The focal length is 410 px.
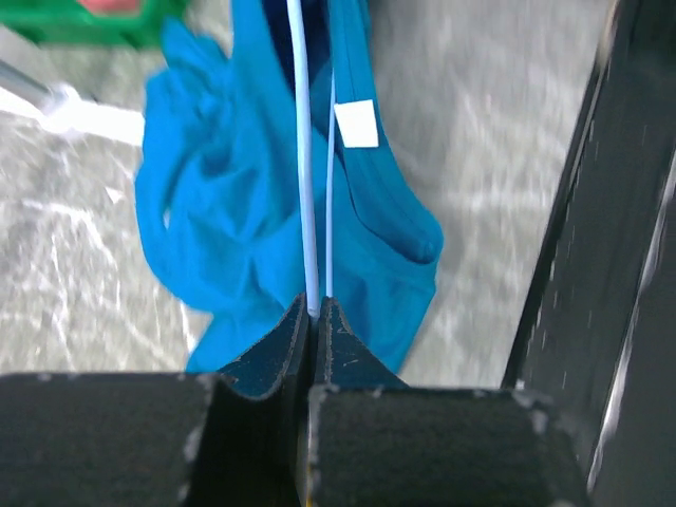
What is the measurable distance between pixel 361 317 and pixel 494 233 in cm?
13.2

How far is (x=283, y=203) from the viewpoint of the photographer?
312 mm

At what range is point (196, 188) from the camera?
336mm

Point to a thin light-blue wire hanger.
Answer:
(306, 158)

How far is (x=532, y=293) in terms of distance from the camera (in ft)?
1.06

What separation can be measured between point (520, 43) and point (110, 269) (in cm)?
45.1

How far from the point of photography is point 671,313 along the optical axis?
0.970 feet

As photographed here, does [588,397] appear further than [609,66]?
No

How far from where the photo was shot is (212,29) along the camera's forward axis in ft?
1.49

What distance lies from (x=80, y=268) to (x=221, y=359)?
0.693 feet

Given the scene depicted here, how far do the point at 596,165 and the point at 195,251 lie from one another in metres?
0.33

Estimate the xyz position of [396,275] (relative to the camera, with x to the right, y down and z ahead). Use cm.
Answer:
(4.5, 1.4, 30.9)

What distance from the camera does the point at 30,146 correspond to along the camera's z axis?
0.48 meters

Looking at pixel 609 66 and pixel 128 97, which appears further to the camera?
pixel 128 97

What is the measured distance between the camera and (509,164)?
1.144ft

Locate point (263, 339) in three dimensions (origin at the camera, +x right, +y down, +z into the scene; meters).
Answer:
(-0.018, 0.020, 0.100)

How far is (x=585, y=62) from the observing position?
35.0 centimetres

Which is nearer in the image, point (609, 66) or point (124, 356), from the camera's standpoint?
point (609, 66)
